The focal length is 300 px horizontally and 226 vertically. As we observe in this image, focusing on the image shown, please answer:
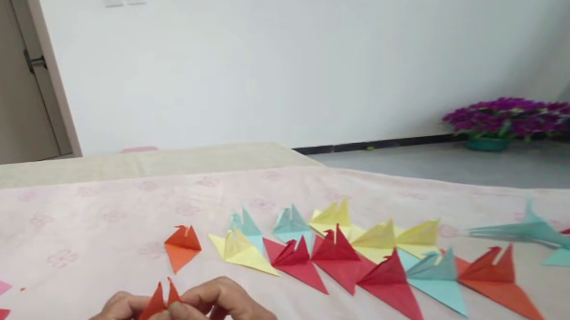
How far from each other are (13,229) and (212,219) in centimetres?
38.6

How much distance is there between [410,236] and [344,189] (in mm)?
208

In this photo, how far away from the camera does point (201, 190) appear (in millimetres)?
663

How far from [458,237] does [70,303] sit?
57.6 centimetres

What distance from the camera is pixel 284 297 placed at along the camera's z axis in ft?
1.29

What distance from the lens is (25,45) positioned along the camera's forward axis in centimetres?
156.2

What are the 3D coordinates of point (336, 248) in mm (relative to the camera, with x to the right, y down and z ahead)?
(66, 163, 476)

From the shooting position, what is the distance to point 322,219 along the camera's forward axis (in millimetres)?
563

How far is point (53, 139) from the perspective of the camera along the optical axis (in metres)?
1.80

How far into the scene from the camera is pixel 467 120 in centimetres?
250.0

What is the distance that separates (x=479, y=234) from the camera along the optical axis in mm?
613

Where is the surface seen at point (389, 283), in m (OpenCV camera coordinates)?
(0.119, 0.204, 0.452)

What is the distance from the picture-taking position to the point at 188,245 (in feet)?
1.41

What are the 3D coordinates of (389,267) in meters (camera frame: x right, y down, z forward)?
(0.114, 0.172, 0.439)

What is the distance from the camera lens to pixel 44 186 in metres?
0.60

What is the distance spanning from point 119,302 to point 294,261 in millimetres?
271
